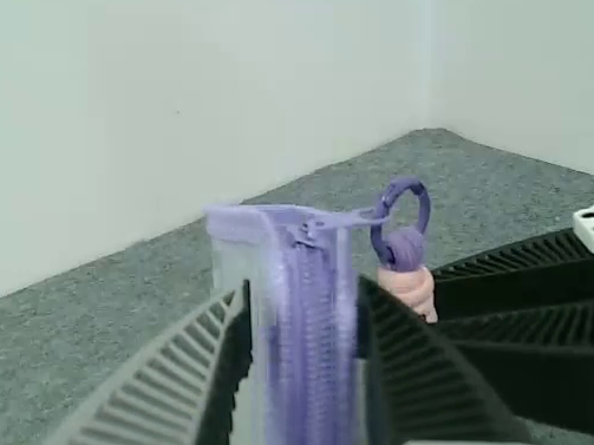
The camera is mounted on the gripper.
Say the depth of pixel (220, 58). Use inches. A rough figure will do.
23 inches from the camera.
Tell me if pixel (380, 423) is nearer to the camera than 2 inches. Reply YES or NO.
NO
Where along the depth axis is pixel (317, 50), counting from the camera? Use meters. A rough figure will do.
Pixel (317, 50) sits about 0.66 meters away.
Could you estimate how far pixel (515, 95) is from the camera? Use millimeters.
Depth: 742 millimeters.
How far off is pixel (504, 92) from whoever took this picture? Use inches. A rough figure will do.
The camera is 30 inches from pixel (504, 92).
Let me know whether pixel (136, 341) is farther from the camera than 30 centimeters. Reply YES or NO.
YES
